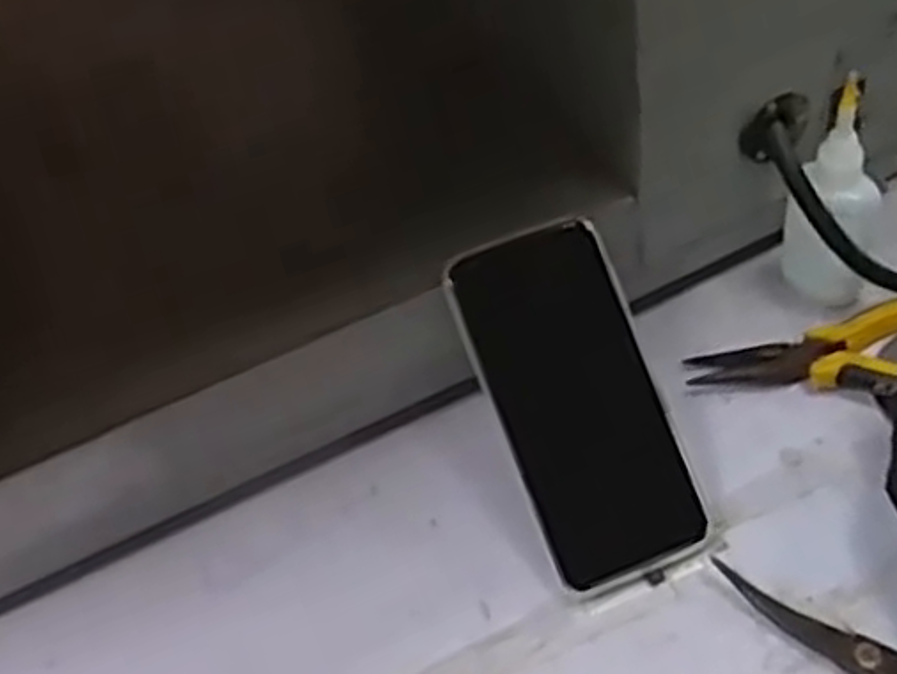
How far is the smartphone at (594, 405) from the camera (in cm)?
53.8
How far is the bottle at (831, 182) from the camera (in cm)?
59.2
